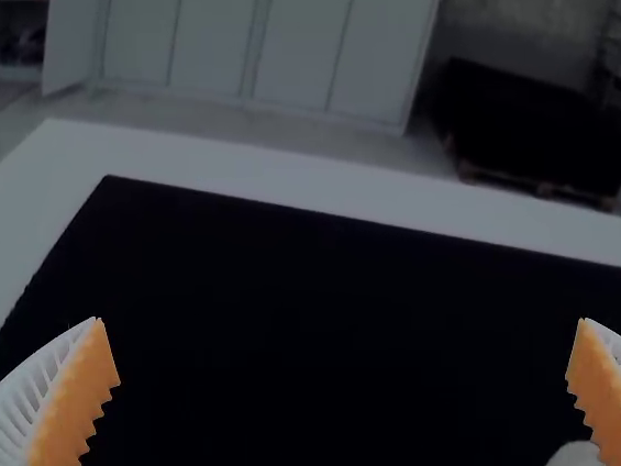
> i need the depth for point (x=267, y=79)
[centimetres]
350.5
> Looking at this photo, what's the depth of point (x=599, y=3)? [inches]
140.6
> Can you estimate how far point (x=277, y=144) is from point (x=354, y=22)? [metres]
0.875
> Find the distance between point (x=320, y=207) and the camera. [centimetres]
95.6
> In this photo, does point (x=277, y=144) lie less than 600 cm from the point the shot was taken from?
yes
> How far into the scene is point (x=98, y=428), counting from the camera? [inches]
18.7
